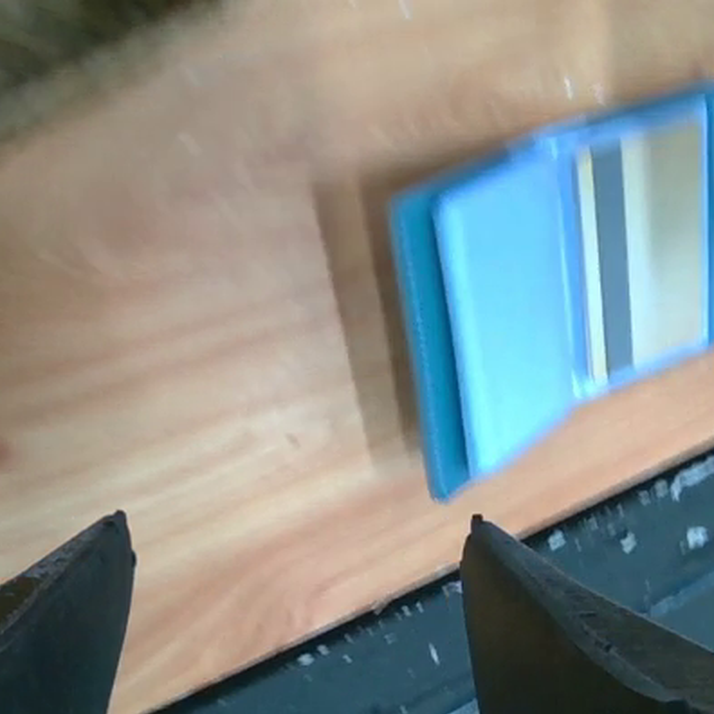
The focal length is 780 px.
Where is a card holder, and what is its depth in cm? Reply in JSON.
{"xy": [558, 242], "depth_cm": 26.4}
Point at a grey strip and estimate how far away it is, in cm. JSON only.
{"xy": [606, 157], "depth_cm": 26.5}
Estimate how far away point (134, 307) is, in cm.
23.2
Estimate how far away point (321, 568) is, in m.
0.291
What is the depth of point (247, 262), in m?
0.241
